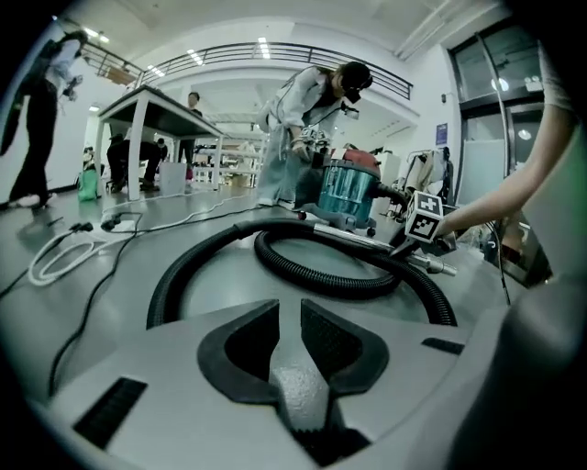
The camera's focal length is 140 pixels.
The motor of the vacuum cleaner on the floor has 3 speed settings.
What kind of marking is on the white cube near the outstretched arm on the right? It has a black-and-white blocky square pattern, like a fiducial marker.
Out of the vacuum cleaner @ (348, 188) and the surface at (257, 261), which one is the farther away? vacuum cleaner @ (348, 188)
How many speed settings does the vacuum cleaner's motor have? The vacuum cleaner's motor has 3 speed settings.
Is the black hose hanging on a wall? No, the black hose is lying coiled on the floor.
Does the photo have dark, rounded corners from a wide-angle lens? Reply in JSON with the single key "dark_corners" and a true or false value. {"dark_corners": true}
How far from the surface at (393, 144) is the vacuum cleaner @ (348, 188)? In inches, please. 163.0
